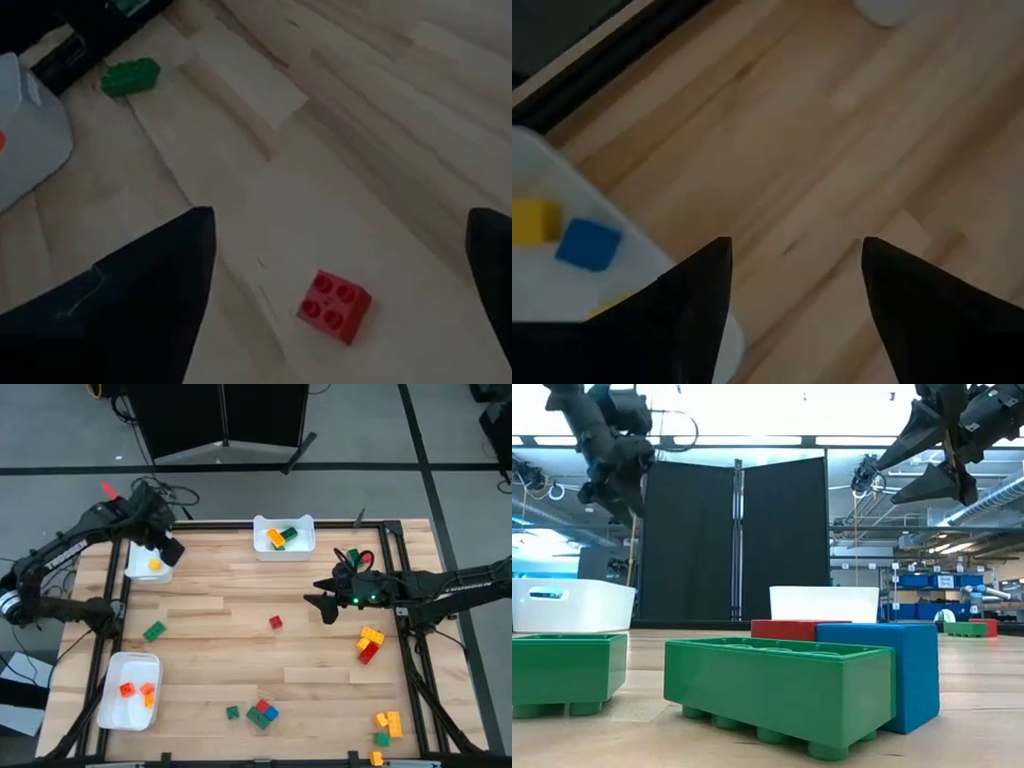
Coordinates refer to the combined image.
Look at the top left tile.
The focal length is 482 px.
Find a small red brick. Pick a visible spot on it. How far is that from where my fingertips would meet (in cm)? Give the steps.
Where the fingertips would meet: at (347, 224), depth ≈ 10.9 cm
Small red brick: at (333, 304), depth ≈ 28.4 cm
Forward = object depth - fingertip depth = 28.4 - 10.9 = 17.5 cm
Right of the fingertips ≈ 0.8 cm
Down from the fingertips ≈ 7.7 cm
Straight-line distance = sqrt(forward^2 + right^2 + down^2) = sqrt(17.5^2 + 0.8^2 + 7.7^2) = 19.1 cm
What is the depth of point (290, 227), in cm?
35.1
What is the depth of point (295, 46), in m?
0.468
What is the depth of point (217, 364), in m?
0.314
